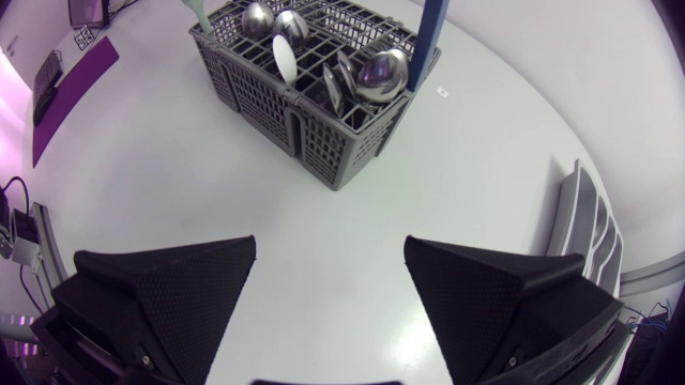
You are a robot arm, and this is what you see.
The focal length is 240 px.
- Compute the depth of the surface at (139, 156) in camera coordinates. (in m)
- 0.253m
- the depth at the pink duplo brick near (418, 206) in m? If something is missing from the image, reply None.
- None
- Is the surface at (350, 166) set back farther from the camera than the white spoon near (284, 54)? If something is missing from the image, reply None.
- yes
